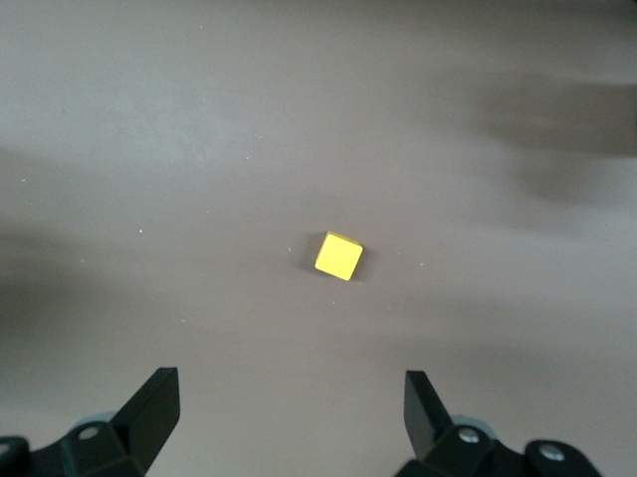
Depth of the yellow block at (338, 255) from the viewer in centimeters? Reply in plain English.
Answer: 51.0 cm.
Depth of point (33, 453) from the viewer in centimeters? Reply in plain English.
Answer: 10.5 cm.
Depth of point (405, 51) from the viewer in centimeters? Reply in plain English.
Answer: 52.2 cm.
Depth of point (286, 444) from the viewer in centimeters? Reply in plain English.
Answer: 59.4 cm.
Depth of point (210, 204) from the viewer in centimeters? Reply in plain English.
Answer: 55.5 cm.
